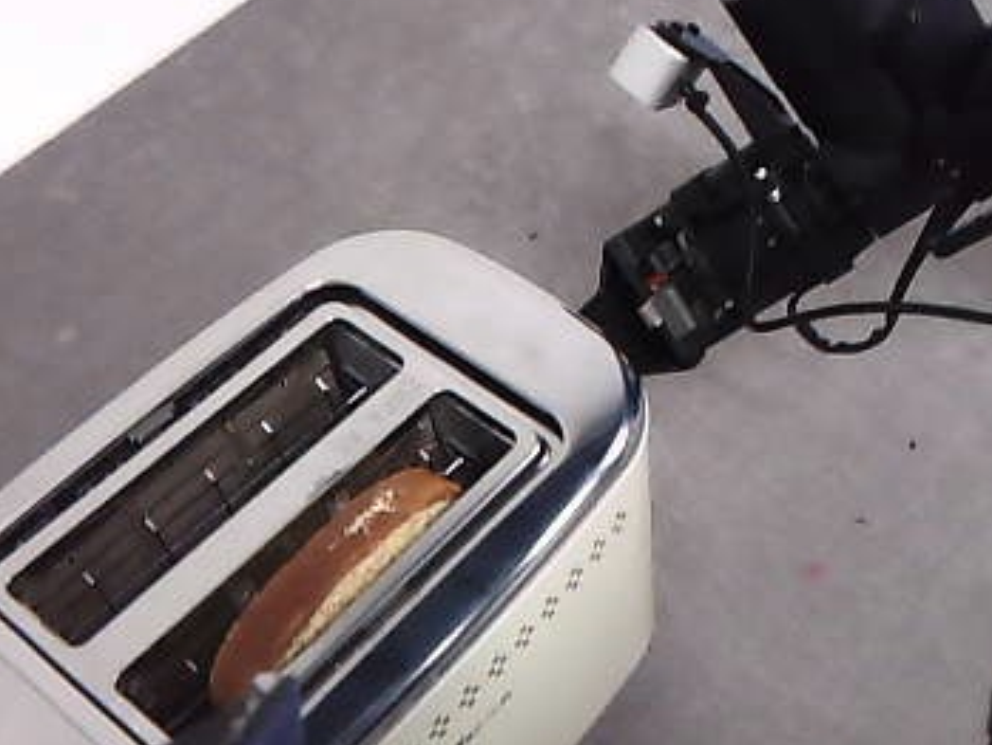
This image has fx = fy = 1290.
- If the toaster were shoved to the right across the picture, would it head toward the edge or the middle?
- The middle.
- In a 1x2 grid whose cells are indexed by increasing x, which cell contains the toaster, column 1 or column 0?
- Column 0.
